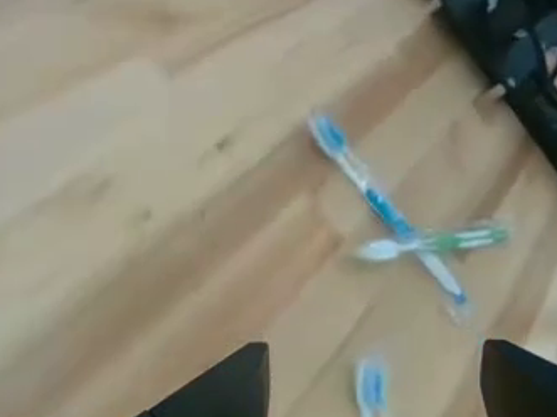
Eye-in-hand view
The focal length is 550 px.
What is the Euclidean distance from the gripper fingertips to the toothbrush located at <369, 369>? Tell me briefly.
Right now, the toothbrush located at <369, 369> is 247 mm from the gripper tips.
